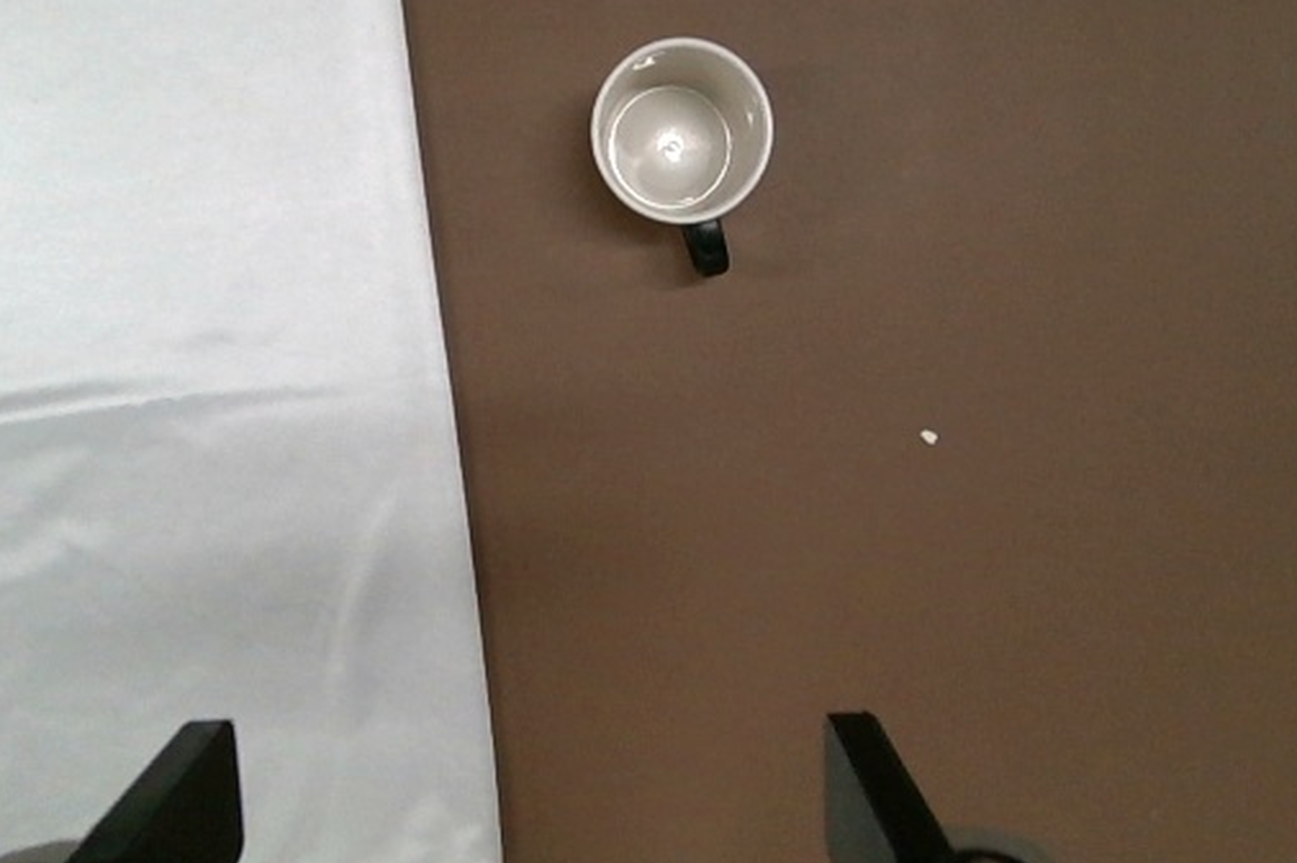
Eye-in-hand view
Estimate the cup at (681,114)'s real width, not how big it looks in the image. Best guess: 102mm.
